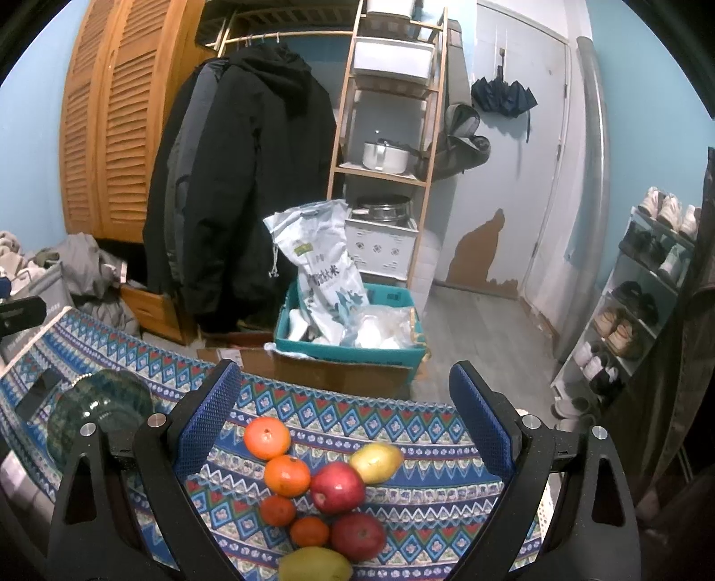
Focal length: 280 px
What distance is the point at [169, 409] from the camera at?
0.367 metres or so.

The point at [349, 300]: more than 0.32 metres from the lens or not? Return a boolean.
true

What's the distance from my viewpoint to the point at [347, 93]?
The camera is 0.712 metres from the point at [347, 93].

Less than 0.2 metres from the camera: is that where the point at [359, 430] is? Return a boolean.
false

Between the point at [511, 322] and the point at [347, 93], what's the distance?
Best guess: 1.487 metres.

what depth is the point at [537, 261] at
Roughly 1.523 metres.

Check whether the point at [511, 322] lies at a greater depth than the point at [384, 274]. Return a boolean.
true

